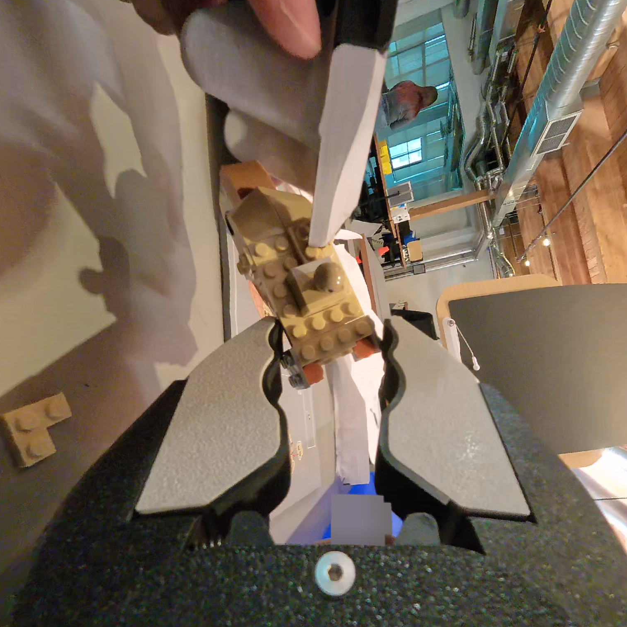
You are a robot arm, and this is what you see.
lens-to-point [198, 484] distance (centimetres) = 6.4
point [145, 96] depth value (centimetres) = 18.9
point [15, 413] distance from lens (centimetres) = 9.6
farther from viewpoint point [24, 37] vs point [589, 212] = point [589, 212]
